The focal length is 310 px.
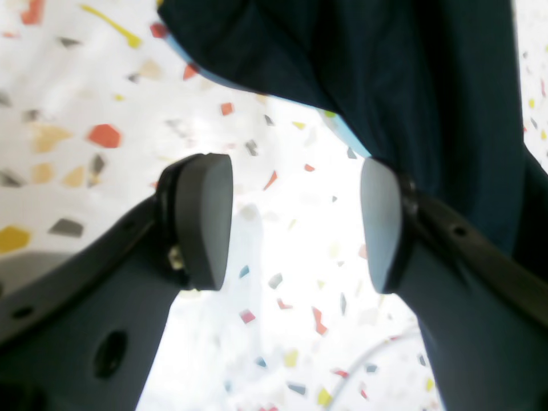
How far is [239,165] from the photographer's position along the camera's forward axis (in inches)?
7.02

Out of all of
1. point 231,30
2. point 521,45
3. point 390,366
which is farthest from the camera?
point 521,45

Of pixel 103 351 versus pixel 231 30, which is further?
pixel 231 30

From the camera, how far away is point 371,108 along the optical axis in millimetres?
213

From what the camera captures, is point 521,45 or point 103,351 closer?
point 103,351

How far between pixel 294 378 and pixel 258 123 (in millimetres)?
154

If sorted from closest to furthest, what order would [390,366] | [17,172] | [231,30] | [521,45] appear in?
[17,172], [231,30], [390,366], [521,45]

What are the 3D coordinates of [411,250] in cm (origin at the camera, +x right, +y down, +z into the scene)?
(3.7, 1.2, 8.2)

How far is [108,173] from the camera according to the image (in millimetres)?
153

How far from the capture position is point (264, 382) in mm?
180

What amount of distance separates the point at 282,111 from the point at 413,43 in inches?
4.88

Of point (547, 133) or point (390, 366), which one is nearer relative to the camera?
point (390, 366)

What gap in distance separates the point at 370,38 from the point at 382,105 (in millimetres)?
46

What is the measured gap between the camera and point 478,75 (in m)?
0.238

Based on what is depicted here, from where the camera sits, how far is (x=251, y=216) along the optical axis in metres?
0.180

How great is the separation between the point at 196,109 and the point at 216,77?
0.022 m

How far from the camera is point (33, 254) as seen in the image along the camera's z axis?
0.142 metres

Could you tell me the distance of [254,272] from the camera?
0.179 meters

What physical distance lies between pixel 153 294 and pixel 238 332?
10.3cm

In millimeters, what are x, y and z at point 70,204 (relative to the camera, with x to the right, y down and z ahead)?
(-92, -1, 147)

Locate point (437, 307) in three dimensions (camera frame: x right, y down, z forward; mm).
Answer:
(40, 25, 74)

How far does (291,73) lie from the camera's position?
0.631 feet

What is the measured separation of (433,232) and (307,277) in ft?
0.409
